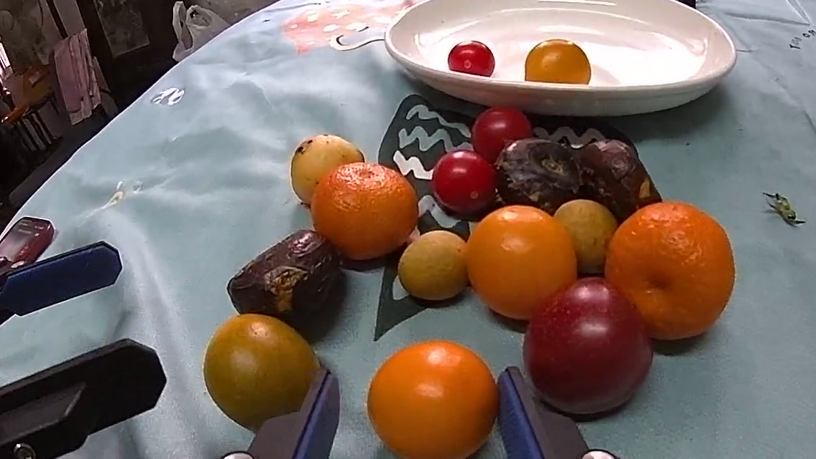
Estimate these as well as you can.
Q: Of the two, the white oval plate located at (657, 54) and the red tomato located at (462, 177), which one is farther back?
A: the white oval plate
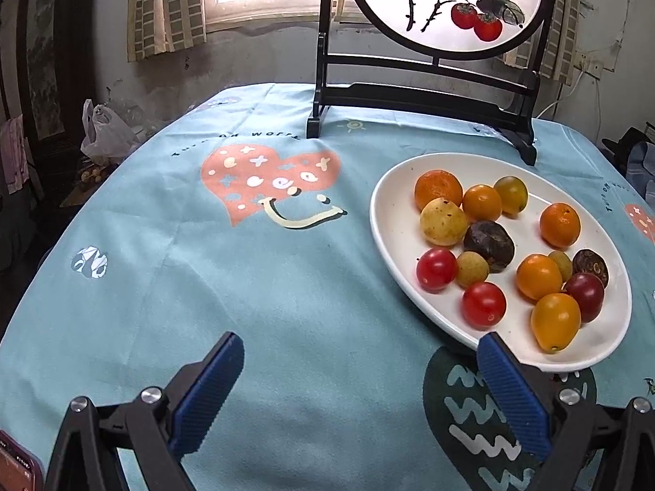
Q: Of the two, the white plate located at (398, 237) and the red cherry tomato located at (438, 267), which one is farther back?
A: the white plate
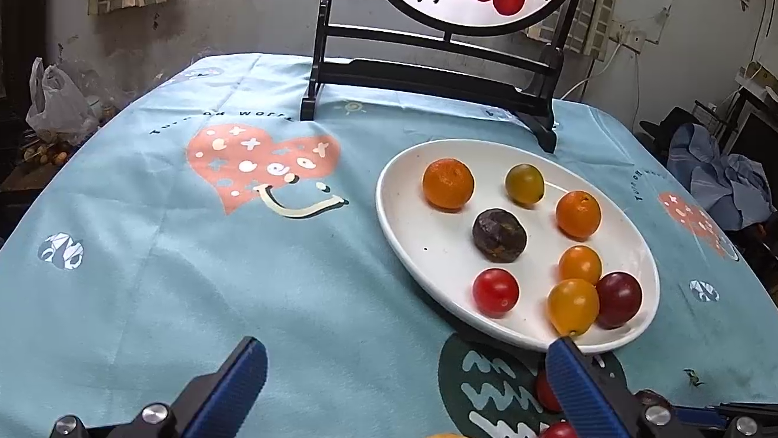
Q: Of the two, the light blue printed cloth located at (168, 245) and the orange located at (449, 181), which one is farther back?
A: the orange
